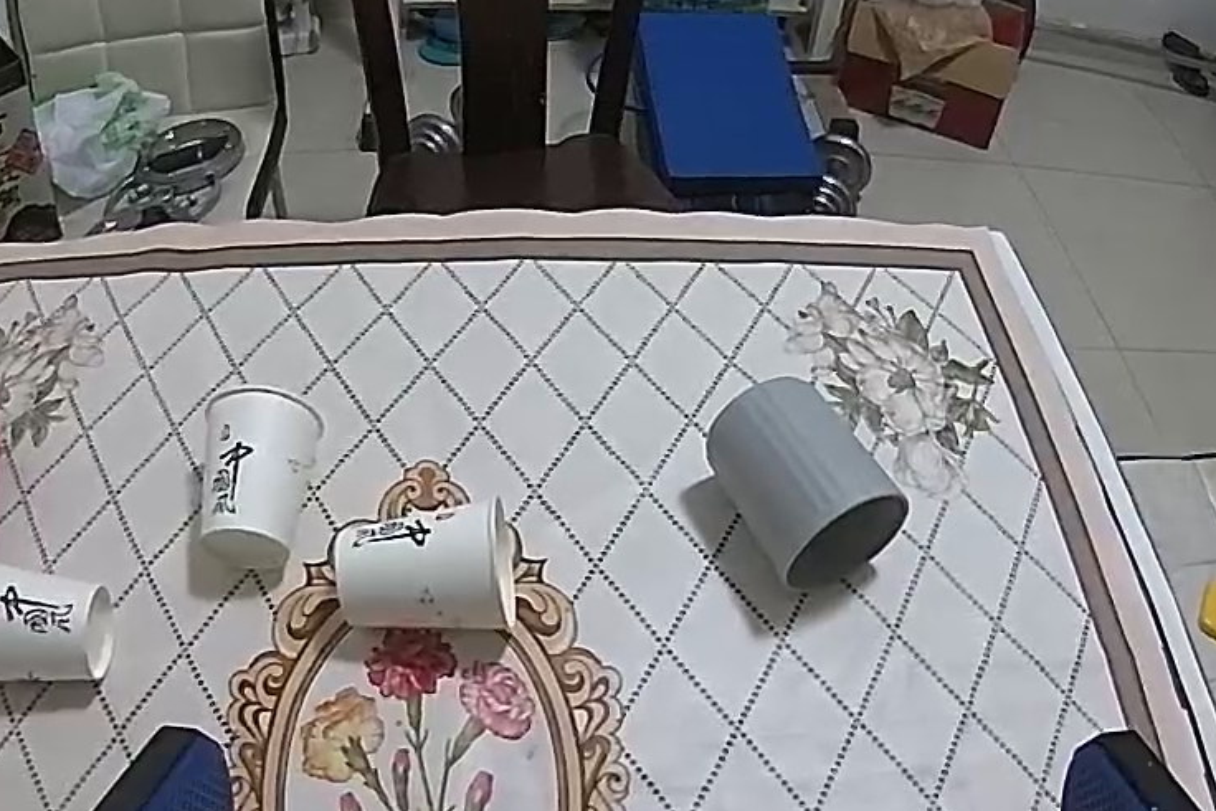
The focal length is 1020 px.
From the camera's perspective, is 'to the right of the white printed cup near (x=5, y=620)' a wrong description of where the grey cup near (x=821, y=507) is?
No.
If this image were mirrored top-to-bottom, would the grey cup near (x=821, y=507) then be to the right or left of the white printed cup near (x=5, y=620)?
Right.
